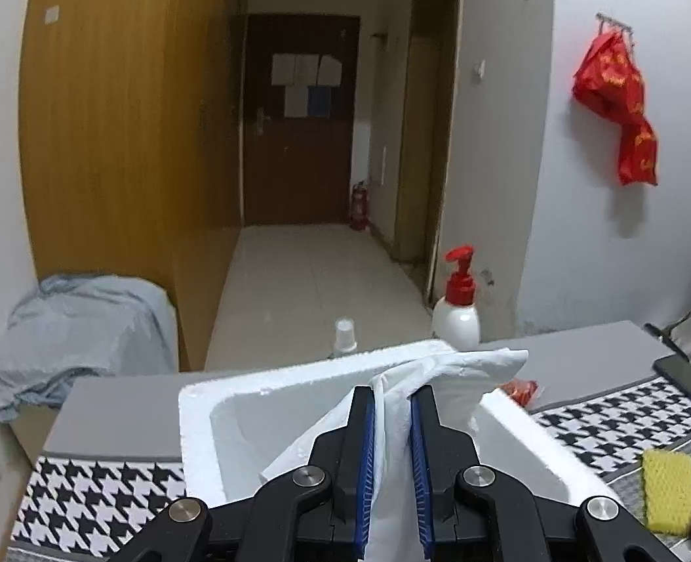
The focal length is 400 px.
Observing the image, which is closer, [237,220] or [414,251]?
[414,251]

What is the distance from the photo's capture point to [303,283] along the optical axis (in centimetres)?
264.2

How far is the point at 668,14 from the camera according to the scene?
3.402 ft

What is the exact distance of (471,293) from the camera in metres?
0.355

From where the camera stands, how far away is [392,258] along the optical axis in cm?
310.7

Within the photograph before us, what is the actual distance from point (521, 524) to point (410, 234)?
114.68 inches

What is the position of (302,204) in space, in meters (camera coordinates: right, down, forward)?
(-0.422, -0.736, 3.856)

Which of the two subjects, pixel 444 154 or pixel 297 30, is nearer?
pixel 444 154

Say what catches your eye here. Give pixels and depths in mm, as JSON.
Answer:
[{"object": "white tissue sheet", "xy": [474, 372], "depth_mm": 126}, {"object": "yellow sponge", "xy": [671, 490], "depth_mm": 262}, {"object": "small white cup", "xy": [346, 336], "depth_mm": 364}, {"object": "open white foam box", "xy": [539, 448], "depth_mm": 173}]

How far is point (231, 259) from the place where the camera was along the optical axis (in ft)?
9.733

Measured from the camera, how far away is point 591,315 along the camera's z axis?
5.117 ft

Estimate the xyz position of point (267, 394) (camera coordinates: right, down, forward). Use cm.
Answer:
(-4.6, 6.5, 22.6)

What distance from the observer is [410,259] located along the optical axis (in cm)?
297.3

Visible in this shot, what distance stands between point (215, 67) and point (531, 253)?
6.213 feet

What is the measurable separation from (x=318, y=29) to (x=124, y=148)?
2.845 m

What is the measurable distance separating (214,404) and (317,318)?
6.643 ft

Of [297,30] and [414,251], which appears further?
[297,30]

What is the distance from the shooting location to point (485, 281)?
1720 mm
